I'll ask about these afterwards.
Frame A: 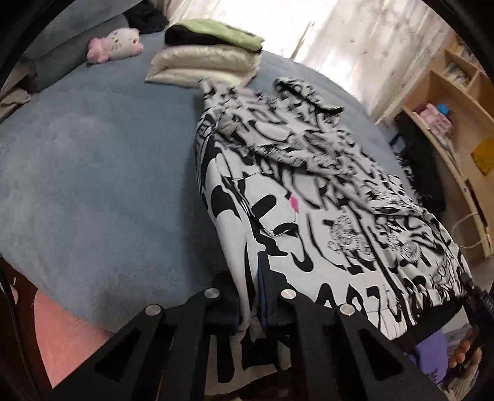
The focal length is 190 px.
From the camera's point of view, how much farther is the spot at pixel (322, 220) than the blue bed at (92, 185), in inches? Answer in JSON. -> {"answer_in": 3.2}
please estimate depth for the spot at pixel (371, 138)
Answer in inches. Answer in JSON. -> {"answer_in": 27.5}
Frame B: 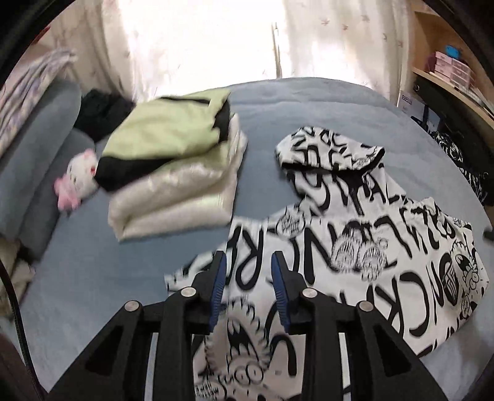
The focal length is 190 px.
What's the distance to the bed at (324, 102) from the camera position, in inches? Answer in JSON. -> {"answer_in": 25.6}
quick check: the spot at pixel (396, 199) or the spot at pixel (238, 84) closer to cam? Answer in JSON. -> {"answer": "spot at pixel (396, 199)"}
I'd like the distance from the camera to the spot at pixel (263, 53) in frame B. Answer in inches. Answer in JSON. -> {"answer_in": 31.2}
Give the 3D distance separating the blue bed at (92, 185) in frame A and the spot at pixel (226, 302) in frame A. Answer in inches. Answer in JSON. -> {"answer_in": 9.5}
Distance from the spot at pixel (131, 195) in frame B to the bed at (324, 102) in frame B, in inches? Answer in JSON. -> {"answer_in": 29.8}
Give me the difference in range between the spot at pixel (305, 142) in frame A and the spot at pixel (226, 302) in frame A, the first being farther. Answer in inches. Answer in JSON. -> {"answer_in": 11.8}
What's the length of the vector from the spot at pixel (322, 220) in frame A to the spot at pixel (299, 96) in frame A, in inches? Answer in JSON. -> {"answer_in": 18.3}
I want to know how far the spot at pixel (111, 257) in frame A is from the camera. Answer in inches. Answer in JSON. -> {"answer_in": 6.5}
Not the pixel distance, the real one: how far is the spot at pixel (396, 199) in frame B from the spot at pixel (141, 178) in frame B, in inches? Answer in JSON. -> {"answer_in": 19.9}
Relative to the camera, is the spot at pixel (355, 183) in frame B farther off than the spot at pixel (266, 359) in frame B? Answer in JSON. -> {"answer": true}
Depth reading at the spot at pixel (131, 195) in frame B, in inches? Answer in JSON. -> {"answer_in": 11.8}
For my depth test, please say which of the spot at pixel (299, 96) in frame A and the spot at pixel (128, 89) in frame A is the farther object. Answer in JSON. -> {"answer": "spot at pixel (299, 96) in frame A"}
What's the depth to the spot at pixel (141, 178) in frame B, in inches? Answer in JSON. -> {"answer_in": 11.5}
